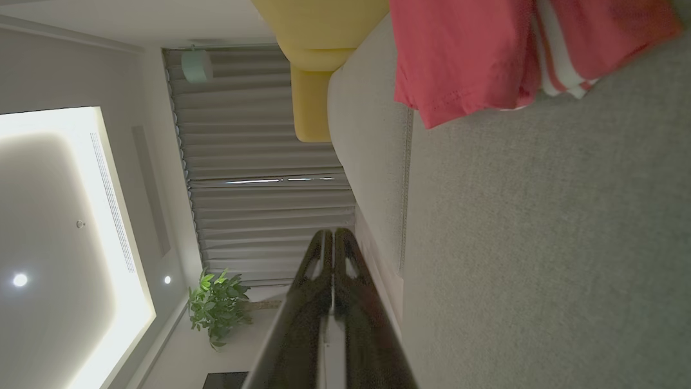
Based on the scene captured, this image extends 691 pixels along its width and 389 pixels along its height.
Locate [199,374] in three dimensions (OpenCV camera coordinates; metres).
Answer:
(-1.400, 1.724, 2.851)

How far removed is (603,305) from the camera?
0.424 feet

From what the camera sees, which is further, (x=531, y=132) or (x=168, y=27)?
(x=168, y=27)

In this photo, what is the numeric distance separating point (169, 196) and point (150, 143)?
648mm

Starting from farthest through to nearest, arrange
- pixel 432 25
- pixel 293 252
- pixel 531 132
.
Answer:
1. pixel 293 252
2. pixel 432 25
3. pixel 531 132

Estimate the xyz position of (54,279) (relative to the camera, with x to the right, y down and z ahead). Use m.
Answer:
(-2.010, 0.581, 2.011)

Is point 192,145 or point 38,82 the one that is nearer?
point 38,82

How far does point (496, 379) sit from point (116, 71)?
3.71 meters

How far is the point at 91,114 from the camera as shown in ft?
8.02

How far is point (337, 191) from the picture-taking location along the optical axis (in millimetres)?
3929

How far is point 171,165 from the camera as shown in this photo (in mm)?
3586

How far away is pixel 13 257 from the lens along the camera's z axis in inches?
67.47

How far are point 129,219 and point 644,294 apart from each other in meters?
3.49

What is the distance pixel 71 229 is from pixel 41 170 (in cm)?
47.8

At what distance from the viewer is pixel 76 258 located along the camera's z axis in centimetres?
222.3

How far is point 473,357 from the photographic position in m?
0.22

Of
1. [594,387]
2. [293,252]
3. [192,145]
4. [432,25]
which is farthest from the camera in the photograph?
[293,252]

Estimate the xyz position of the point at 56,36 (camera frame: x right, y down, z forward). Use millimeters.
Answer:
(-1991, -1096, 2074)

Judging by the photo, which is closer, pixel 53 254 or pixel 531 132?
pixel 531 132

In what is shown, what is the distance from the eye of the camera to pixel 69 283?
7.009ft

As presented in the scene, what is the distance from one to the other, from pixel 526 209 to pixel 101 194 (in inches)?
125.53

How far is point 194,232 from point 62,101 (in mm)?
2013

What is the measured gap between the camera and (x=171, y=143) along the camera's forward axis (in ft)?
11.52
